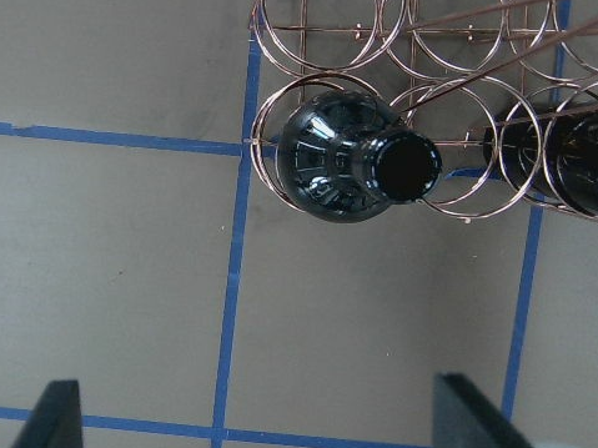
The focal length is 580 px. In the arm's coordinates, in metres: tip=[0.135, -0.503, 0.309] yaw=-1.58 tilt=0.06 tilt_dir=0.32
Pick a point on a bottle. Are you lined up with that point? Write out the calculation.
Bottle: pixel (358, 166)
Spot straight below the gripper: (234, 235)
Gap right in the picture ≈ 0.047 m
Gap up in the picture ≈ 0.059 m
Picture right, in the arm's axes = (cos(yaw), sin(yaw)) = (cos(-1.58), sin(-1.58)) = (-0.009, -1.000)
Picture up, in the arm's axes = (-sin(yaw), cos(yaw)) = (1.000, -0.009)
Move = gap right × picture right + gap up × picture up = 0.047 × (-0.009, -1.000) + 0.059 × (1.000, -0.009) = (0.059, -0.048) m
New position = tip + move = (0.135, -0.503) + (0.059, -0.048) = (0.194, -0.551) m
Length of the move = √(0.059² + (-0.048)²) = 0.076 m
Lined up (within 0.02 m)? 0.076 ≥ 0.02, so no
